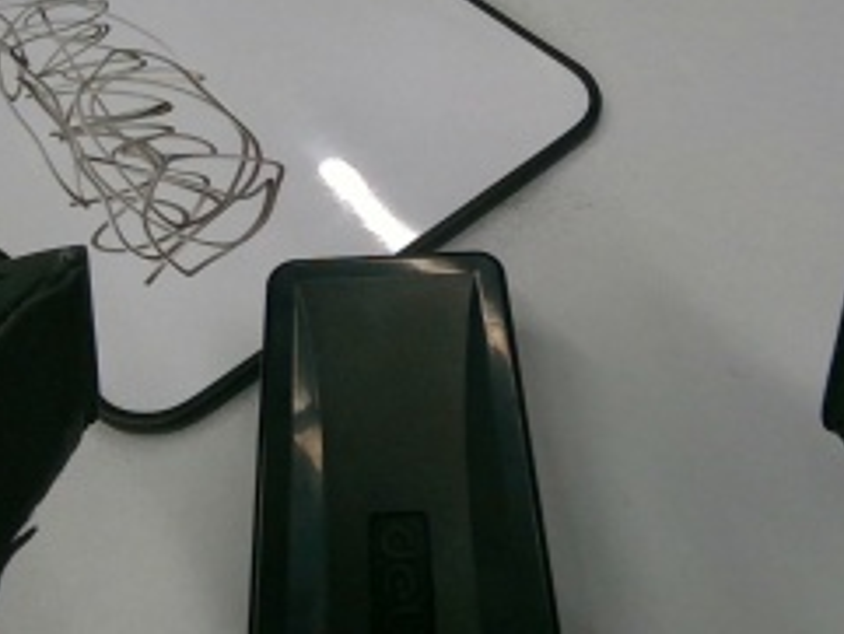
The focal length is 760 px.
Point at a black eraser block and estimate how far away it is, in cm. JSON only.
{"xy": [400, 537], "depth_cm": 12.4}
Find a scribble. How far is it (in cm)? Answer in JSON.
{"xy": [152, 155], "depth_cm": 21.4}
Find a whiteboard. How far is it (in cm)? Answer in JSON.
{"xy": [218, 96], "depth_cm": 22.6}
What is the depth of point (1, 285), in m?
0.078
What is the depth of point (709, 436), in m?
0.162
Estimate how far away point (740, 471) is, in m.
0.157
